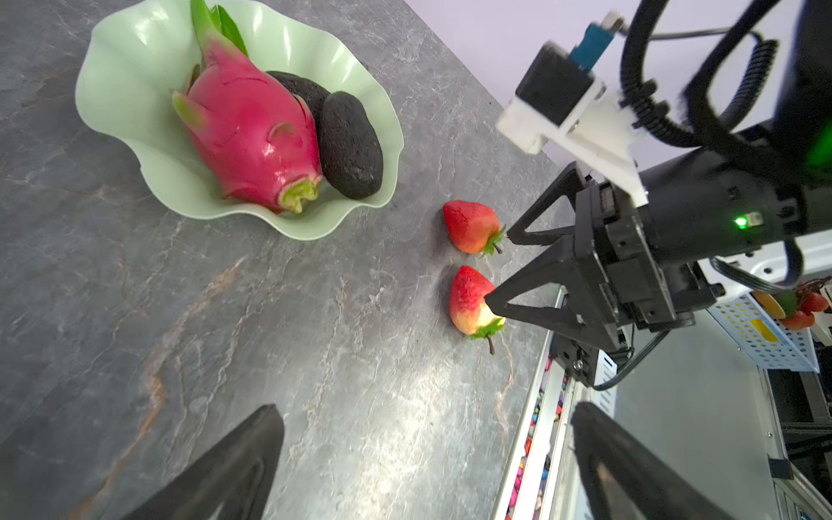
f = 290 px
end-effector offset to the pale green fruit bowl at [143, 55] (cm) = left 20.2, then up 11.5, then forward 19.7
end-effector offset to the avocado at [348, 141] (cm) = left 5.5, then up 5.9, then forward 19.1
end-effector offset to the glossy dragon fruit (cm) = left 11.1, then up 7.4, then forward 15.2
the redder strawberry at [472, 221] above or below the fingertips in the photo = above
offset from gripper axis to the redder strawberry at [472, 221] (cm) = right 6.3, then down 2.6
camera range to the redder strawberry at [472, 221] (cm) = 32.5
